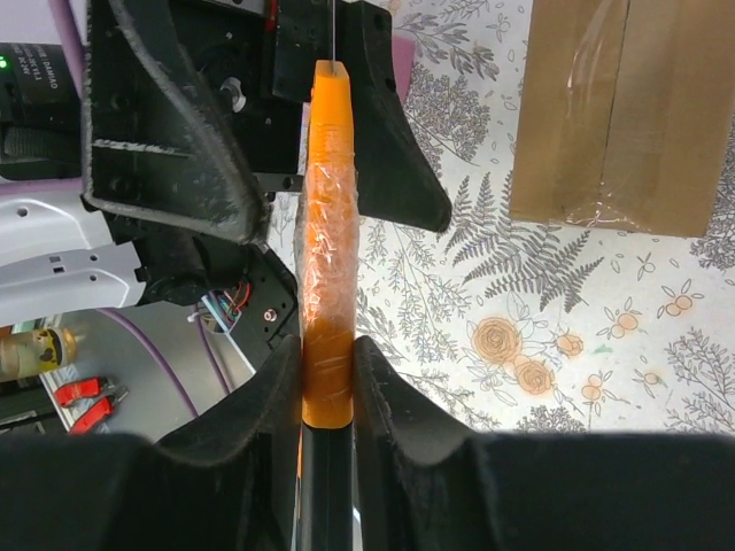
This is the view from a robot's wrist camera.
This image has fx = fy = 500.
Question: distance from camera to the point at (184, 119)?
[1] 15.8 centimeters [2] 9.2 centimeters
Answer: 1

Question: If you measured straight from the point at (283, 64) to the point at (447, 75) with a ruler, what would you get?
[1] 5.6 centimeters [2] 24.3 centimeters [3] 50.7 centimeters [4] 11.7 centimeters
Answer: 2

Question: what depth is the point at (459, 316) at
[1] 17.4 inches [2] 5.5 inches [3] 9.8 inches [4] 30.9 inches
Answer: 1

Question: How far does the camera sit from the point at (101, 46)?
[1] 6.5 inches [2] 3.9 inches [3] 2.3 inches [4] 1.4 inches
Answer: 1

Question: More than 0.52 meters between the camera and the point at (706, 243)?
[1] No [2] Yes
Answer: 1

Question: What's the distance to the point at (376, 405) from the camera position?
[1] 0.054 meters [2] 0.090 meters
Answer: 2

